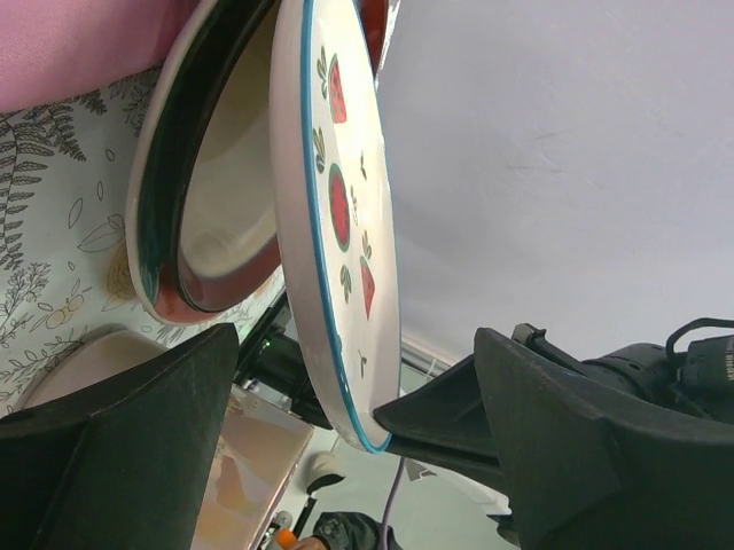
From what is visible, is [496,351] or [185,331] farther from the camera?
[185,331]

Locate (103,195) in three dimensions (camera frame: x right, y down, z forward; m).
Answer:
(-0.104, -0.034, 0.182)

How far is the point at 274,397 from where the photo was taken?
20.63 inches

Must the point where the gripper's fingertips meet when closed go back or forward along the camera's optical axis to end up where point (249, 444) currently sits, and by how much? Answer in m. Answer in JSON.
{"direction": "forward", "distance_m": 0.047}

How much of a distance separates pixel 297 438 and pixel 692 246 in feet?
1.774

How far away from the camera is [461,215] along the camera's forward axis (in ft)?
2.060

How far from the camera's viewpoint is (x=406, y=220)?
26.42 inches

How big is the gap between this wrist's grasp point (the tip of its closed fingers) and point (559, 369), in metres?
0.066

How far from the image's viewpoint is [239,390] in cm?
22.5

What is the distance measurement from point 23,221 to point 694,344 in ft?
1.072

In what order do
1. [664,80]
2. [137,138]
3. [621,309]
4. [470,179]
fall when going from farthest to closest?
[621,309], [470,179], [664,80], [137,138]

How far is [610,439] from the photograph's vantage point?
68mm

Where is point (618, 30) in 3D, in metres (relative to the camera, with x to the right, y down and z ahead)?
(0.245, -0.234, 0.418)

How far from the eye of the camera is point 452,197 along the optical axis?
61.2cm

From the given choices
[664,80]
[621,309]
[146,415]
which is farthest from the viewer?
[621,309]

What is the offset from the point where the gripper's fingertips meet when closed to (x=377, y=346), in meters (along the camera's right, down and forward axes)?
(0.012, 0.019, 0.096)

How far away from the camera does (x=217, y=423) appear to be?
5.07 inches

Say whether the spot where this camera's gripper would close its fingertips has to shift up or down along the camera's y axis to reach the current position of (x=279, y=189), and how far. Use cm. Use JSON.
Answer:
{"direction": "up", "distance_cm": 4.3}

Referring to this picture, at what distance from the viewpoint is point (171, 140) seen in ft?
0.513

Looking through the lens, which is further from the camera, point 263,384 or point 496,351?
point 263,384

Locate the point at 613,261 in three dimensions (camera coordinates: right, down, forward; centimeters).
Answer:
(33.3, -2.3, 58.2)

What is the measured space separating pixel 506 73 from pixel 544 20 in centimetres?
6.0

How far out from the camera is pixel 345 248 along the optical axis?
20.3cm

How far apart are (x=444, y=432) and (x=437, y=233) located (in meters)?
0.484

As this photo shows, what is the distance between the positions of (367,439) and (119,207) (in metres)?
0.145

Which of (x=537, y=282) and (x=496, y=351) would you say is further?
(x=537, y=282)

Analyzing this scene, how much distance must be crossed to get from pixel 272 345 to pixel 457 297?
0.348 meters
